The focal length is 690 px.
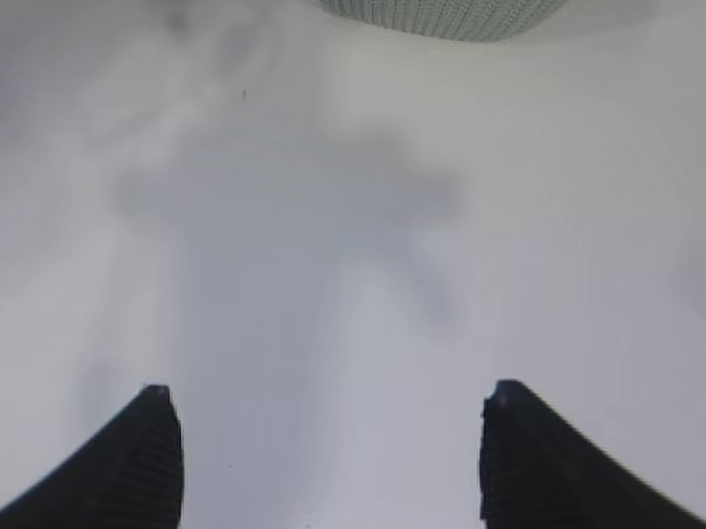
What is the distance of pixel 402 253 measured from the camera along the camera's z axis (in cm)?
34.9

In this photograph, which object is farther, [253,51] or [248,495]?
[253,51]

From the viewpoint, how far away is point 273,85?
0.361 metres

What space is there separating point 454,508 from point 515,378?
68mm

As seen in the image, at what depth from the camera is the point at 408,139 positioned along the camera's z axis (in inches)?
14.08

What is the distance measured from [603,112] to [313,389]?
0.204 metres

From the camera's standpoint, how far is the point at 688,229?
0.352 m

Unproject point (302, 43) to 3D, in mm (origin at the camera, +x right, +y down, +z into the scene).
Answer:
(-27, -116, 364)

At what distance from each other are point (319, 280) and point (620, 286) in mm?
149

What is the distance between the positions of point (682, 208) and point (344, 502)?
0.221 metres

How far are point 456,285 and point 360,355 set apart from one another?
5.9cm

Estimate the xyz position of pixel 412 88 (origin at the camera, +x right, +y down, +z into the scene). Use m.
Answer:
(0.031, -0.092, 0.362)

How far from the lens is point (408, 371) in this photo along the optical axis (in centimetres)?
34.1

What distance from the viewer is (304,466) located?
0.335 m

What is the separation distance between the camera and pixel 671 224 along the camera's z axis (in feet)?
1.157

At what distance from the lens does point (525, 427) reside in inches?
3.90

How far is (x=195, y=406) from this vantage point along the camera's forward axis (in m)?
0.338

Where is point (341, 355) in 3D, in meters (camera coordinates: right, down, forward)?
(-0.006, 0.045, 0.342)

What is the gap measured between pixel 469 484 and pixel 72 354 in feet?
0.664
